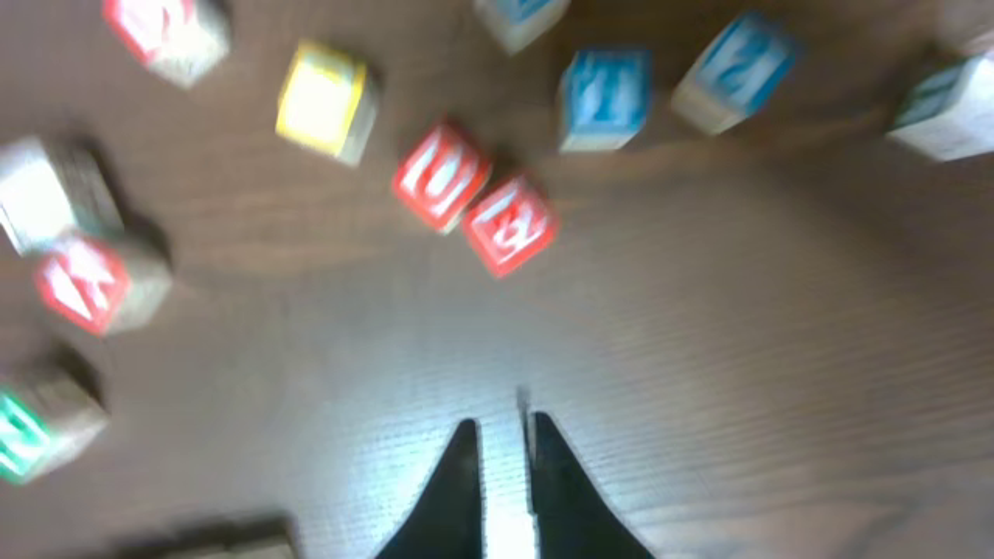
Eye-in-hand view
Not the length, the width: how wide is the red-lettered cube at column 508, row 225?
Options: 3.5 centimetres | 5.1 centimetres
3.5 centimetres

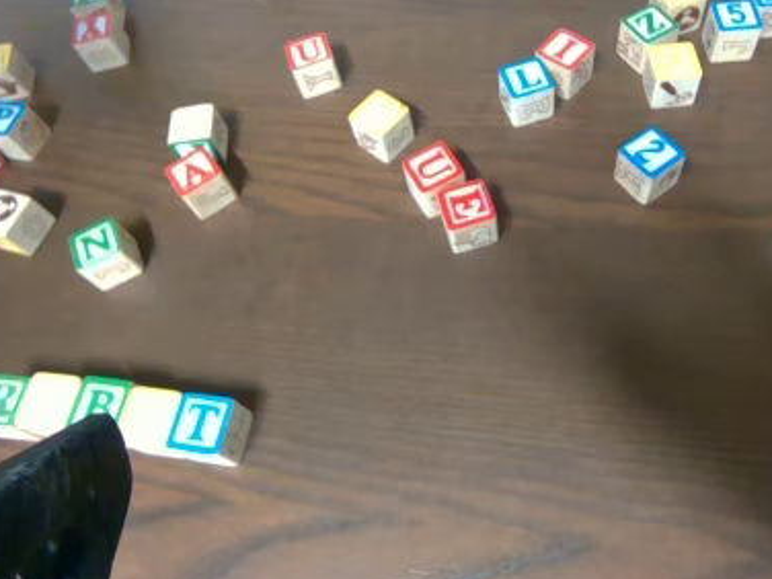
Not the length, the width: how wide is the block at column 649, row 165?
Options: 9.4 centimetres | 6.2 centimetres | 2.7 centimetres | 4.1 centimetres
4.1 centimetres

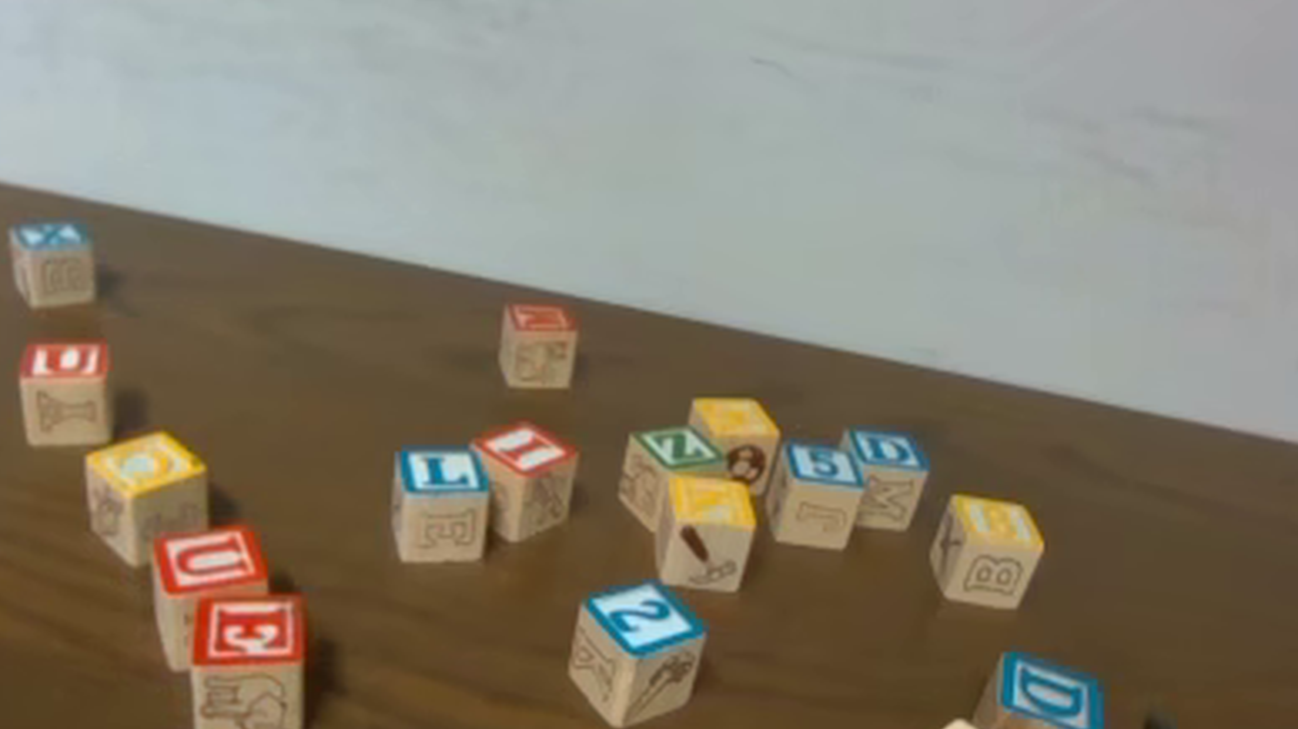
Not the length, the width: how wide is the pale block at column 985, row 546?
Options: 0.6 centimetres | 1.1 centimetres | 2.1 centimetres | 3.8 centimetres
3.8 centimetres

